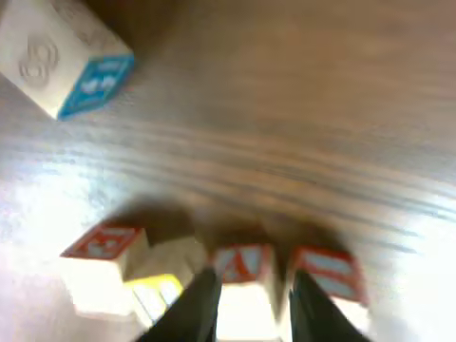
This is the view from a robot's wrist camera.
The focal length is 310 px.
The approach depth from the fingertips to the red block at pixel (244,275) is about 2.5 centimeters.
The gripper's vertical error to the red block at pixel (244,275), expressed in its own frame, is 2.1 centimeters down.
